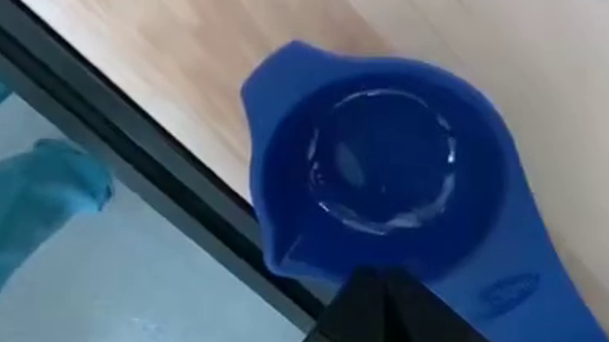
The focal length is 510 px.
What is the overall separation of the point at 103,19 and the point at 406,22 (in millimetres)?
69

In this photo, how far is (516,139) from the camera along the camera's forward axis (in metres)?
0.119

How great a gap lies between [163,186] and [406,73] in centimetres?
7.4

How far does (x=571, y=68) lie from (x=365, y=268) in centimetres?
6.3

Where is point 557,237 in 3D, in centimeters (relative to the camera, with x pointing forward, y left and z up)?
(12.9, -6.6, -1.7)

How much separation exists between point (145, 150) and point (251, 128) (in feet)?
0.135

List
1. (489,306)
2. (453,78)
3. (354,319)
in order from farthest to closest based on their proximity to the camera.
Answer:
1. (489,306)
2. (453,78)
3. (354,319)

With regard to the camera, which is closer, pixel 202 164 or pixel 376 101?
pixel 376 101

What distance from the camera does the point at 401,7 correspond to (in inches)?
4.34

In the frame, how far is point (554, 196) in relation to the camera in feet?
0.406

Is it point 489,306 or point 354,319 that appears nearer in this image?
point 354,319

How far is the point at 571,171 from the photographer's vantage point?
120 mm

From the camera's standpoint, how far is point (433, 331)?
0.073m

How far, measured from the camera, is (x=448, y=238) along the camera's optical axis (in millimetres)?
122

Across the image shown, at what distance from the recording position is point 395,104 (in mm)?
117

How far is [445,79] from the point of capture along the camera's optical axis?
105mm

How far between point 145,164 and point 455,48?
8.3 centimetres

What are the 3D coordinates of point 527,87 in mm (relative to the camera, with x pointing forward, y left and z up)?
(113, -50, 19)

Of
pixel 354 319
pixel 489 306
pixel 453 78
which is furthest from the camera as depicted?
pixel 489 306

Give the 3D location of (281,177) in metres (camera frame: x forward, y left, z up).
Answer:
(0.118, 0.005, -0.002)

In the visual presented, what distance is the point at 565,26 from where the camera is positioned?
10.7 centimetres

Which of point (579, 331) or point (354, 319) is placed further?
point (579, 331)

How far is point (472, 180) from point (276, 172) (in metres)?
0.046
